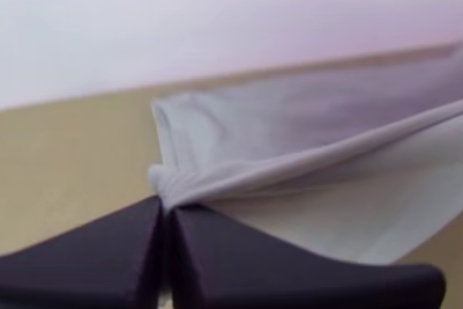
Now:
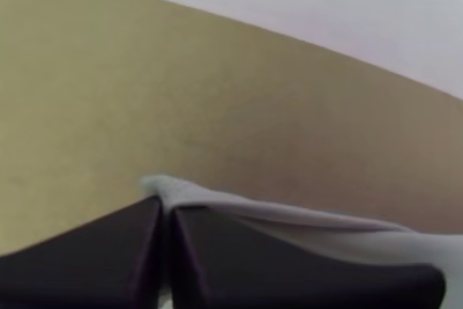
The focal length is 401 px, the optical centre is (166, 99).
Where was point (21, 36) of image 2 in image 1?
[67, 145]
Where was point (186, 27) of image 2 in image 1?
[160, 99]
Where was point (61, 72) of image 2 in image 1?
[99, 157]
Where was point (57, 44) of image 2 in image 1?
[90, 142]
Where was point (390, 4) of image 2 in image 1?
[288, 21]
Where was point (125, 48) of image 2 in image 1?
[129, 129]
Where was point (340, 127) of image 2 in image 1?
[277, 121]
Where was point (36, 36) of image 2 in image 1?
[76, 142]
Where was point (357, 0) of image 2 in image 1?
[263, 31]
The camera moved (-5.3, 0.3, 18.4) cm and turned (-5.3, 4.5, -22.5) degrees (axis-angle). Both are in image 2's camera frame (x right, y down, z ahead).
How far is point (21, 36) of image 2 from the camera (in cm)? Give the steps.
Same point in image 1: (67, 145)
Lens distortion: too large to triangulate
Depth by eye ≈ 27.5 cm
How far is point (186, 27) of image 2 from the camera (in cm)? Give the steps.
Same point in image 1: (160, 99)
Lens distortion: small
With the camera's turn undone = (160, 99) rotated by (5.3, -4.5, 22.5) degrees = (137, 54)
Parallax in x = 137 - 186 = -49 px
Pixels from centre = 137 - 166 = -29 px
Depth = (focal length · move right - pixels from centre · move ahead) / parallax = (401 · (-5.3) - (-29) · 18.4) / (-49) = (-2125.3 - (-533.6)) / (-49) = -1591.7 / (-49) = 32.5 cm
